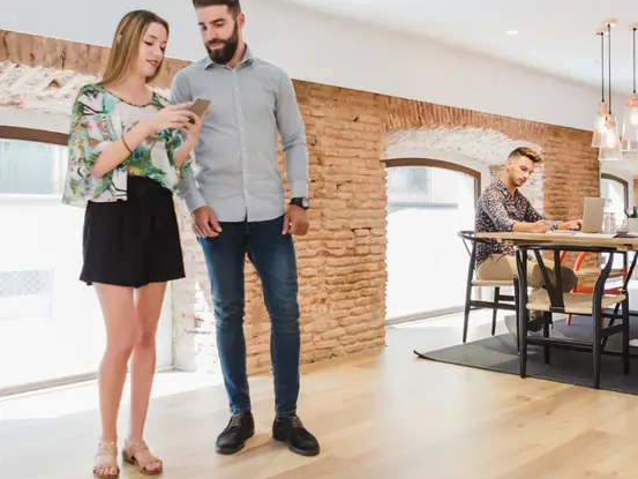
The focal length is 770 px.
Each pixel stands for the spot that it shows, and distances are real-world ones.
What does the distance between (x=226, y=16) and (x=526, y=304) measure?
231 centimetres

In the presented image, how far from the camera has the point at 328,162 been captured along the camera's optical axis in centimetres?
490

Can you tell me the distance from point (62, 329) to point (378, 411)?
2.06 metres

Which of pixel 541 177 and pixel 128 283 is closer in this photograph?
pixel 128 283

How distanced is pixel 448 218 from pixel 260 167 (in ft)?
16.3

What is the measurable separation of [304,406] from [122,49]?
1877 millimetres

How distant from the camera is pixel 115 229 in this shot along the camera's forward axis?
2.45 m

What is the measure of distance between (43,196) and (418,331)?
2923 millimetres

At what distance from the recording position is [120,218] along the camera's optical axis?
2466mm

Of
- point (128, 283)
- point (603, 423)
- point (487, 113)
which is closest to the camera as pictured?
point (128, 283)

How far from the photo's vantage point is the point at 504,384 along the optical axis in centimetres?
395

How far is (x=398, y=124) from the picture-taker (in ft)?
18.0

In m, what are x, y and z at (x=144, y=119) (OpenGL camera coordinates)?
(-0.54, 0.37, -2.37)

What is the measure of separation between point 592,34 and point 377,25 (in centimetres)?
161

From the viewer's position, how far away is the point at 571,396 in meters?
3.70

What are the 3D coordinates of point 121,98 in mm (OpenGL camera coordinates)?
(-636, 455, -2465)

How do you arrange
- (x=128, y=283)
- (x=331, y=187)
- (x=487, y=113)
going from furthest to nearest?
1. (x=487, y=113)
2. (x=331, y=187)
3. (x=128, y=283)

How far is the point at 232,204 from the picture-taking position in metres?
2.74

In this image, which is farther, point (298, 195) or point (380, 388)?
point (380, 388)

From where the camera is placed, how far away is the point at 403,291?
22.9ft

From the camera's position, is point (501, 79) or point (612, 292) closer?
point (612, 292)

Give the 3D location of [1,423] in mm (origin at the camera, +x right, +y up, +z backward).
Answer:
(-1392, -801, -3453)

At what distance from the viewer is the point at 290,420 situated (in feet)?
9.66
